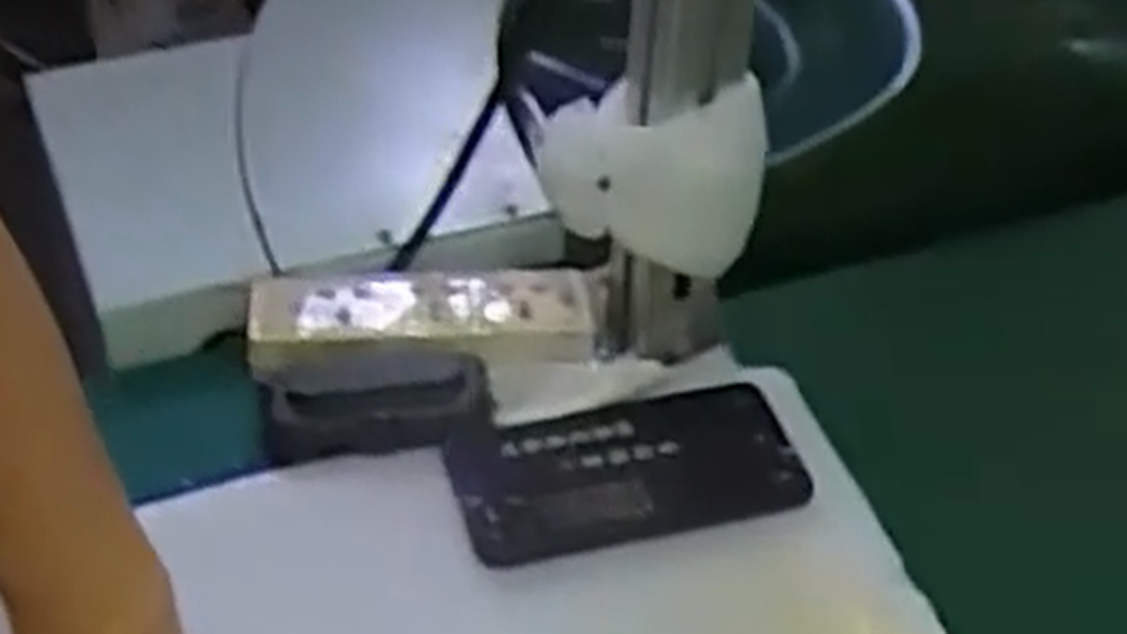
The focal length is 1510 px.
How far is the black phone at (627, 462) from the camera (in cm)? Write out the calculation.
Edges: (458, 504), (789, 439)
True size across the view ~ 15.3 cm
Size in the image = sqrt((789 - 458)**2 + (504 - 439)**2) = 337 px
Depth = focal length * true size / size in the image = 1510 * 15.3 / 337 = 68.6 cm
